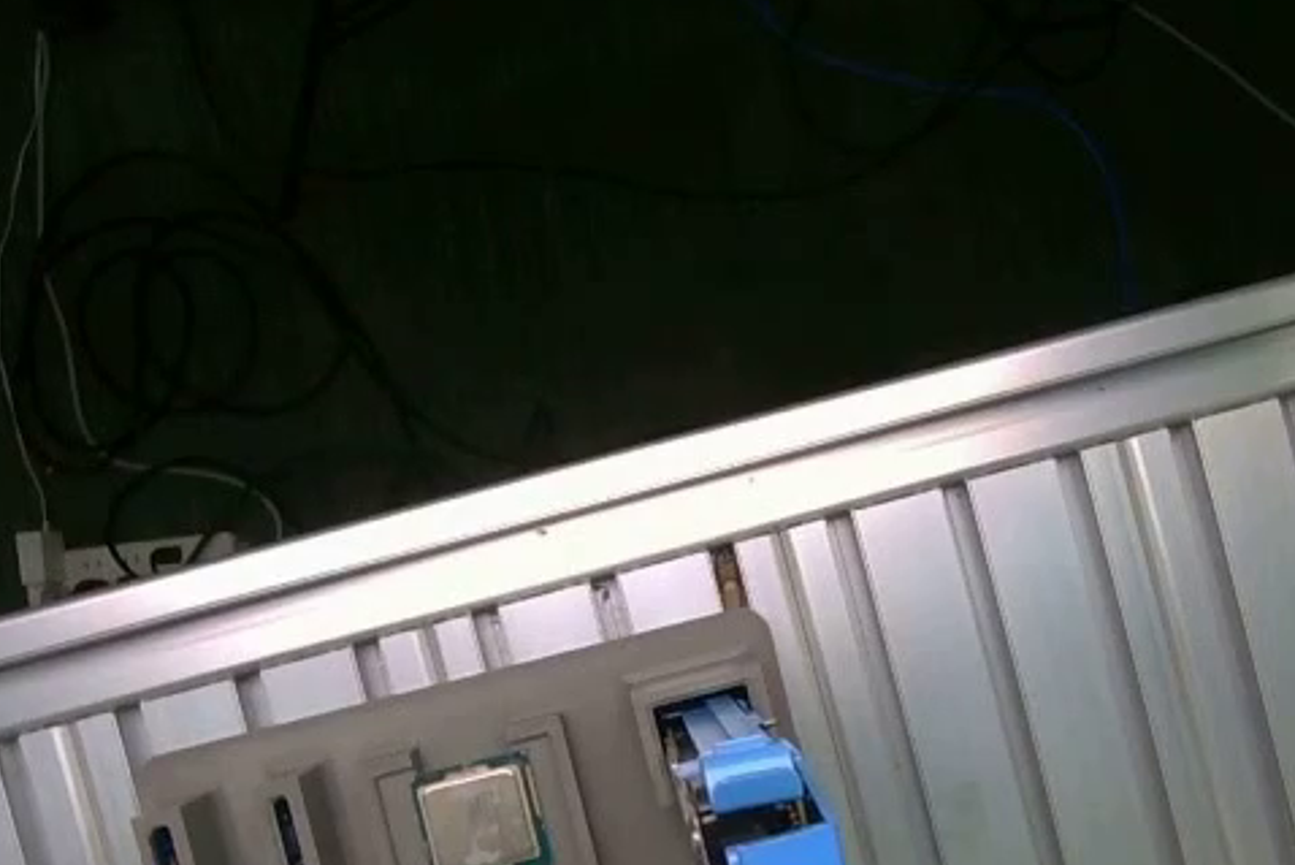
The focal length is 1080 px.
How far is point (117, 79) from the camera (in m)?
1.161
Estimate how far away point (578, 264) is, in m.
1.178
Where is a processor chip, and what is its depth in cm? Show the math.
Location: (480, 809)
Edge pixels: (427, 836), (535, 810)
Apparent span = √((535 − 427)² + (836 − 810)²) = 111 px
Actual span ≈ 3.4 cm
Distance = focal length × actual span ÷ apparent span = 1080 × 3.4 ÷ 111 = 33.1 cm
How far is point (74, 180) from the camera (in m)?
1.164
